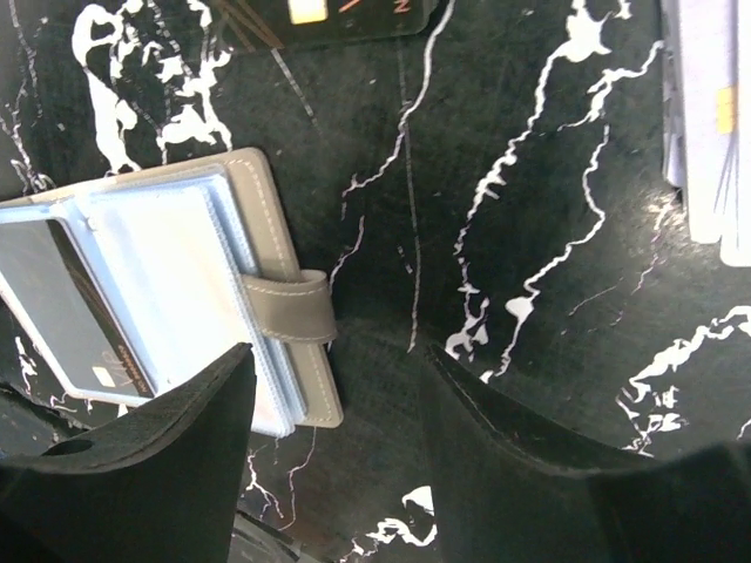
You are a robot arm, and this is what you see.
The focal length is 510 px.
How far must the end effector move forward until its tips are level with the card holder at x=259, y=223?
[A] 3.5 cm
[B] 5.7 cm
A

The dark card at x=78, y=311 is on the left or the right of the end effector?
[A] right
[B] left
B

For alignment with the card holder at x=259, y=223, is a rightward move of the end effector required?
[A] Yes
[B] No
B

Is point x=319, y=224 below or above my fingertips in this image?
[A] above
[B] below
A

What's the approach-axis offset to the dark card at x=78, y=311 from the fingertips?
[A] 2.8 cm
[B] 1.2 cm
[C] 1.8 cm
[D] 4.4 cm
D

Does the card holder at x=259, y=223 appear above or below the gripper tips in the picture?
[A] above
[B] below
A

